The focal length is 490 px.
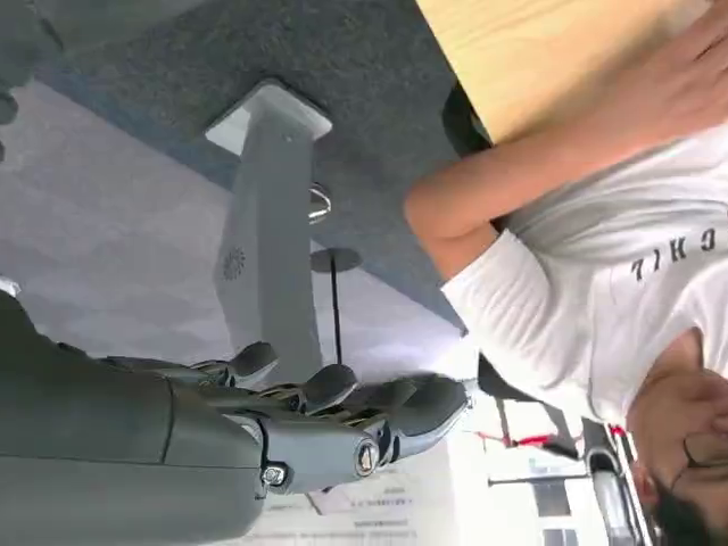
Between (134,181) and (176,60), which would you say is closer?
(176,60)

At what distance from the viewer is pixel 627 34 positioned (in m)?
0.446

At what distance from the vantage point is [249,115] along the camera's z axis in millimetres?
1460

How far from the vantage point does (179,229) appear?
2.076 meters

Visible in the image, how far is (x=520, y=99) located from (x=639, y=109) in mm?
104

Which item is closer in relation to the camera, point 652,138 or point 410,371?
point 652,138

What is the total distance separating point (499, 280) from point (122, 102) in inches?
50.00

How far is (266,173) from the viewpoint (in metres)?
1.354

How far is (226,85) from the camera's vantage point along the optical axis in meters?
1.400

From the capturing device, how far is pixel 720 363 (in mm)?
770

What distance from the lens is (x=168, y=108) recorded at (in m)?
1.449

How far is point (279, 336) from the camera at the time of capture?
119.9cm

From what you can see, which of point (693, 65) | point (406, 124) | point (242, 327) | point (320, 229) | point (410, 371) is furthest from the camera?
point (410, 371)

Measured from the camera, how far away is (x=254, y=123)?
1445 mm

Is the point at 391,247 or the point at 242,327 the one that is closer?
the point at 242,327

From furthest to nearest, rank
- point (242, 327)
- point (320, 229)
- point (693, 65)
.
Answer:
point (320, 229) → point (242, 327) → point (693, 65)

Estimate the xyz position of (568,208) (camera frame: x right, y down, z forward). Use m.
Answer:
(0.292, -0.093, 0.740)

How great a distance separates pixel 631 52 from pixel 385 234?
1.880 metres

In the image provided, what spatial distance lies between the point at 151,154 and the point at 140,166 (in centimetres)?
8.7

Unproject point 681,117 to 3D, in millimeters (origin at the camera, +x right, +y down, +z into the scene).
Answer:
(270, -133, 445)

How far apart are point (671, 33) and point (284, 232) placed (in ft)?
3.305

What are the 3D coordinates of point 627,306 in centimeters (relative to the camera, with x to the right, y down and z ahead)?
(37.0, 4.8, 73.1)

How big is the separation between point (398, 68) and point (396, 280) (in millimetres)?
1559
